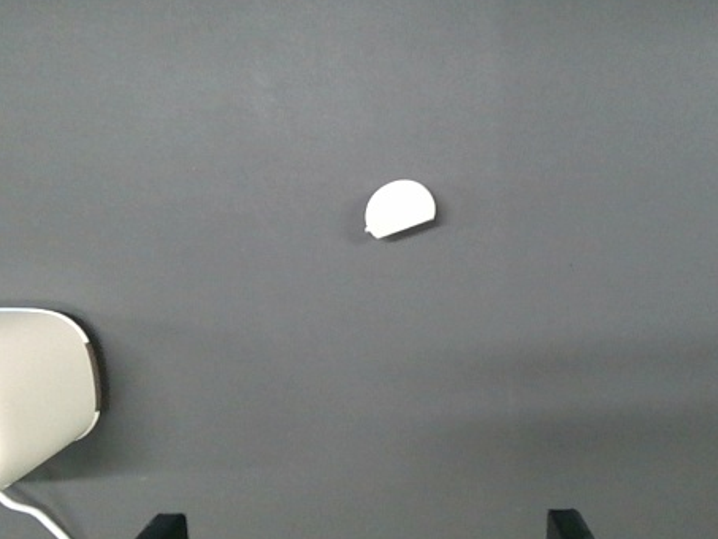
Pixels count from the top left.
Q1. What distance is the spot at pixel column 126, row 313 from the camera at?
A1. Approx. 61.8 cm

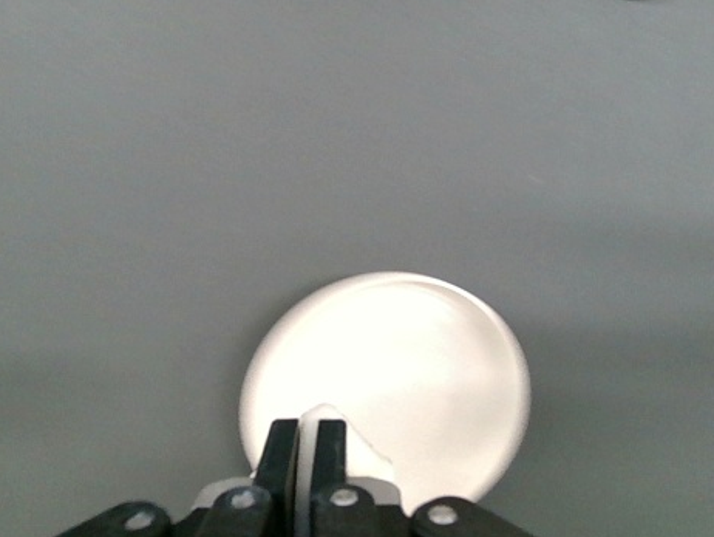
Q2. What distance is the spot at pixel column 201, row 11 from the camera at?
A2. Approx. 36.6 cm

